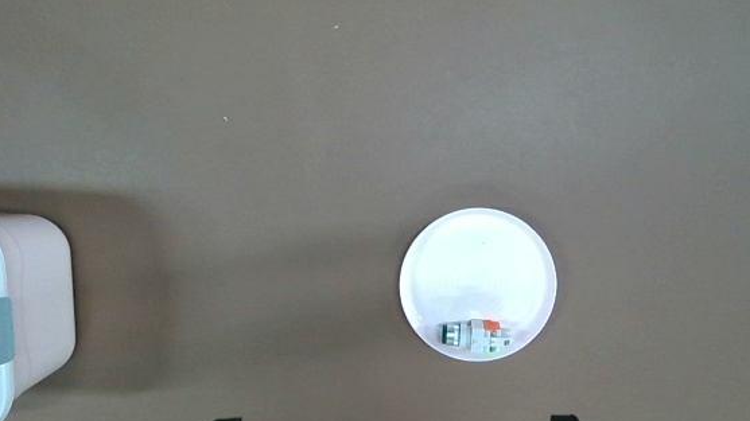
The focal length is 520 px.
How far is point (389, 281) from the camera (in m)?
0.634
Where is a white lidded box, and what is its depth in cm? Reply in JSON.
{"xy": [27, 308], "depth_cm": 54.0}
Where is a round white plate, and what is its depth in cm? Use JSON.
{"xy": [478, 265], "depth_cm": 62.4}
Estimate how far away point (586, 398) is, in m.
0.648
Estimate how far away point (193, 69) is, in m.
0.607
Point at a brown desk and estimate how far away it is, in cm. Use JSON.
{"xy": [403, 74], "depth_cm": 60.3}
